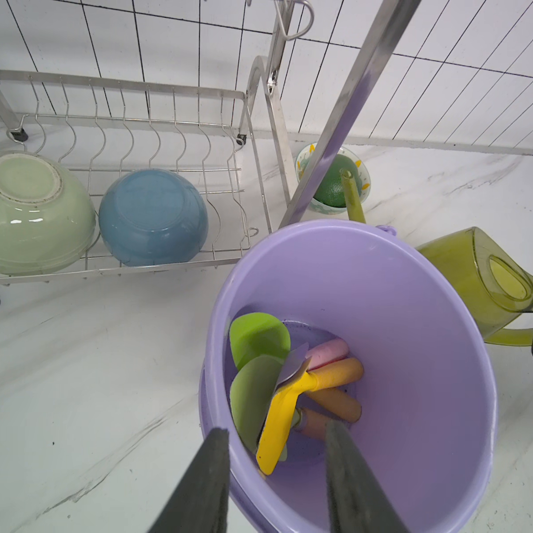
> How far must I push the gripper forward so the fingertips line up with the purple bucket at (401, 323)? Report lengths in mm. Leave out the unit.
114
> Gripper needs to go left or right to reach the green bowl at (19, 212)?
left
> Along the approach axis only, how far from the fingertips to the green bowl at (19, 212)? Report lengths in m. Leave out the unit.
0.174
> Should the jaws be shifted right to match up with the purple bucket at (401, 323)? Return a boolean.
True
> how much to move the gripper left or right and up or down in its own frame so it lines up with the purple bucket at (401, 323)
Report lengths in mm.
right by 97; down by 44
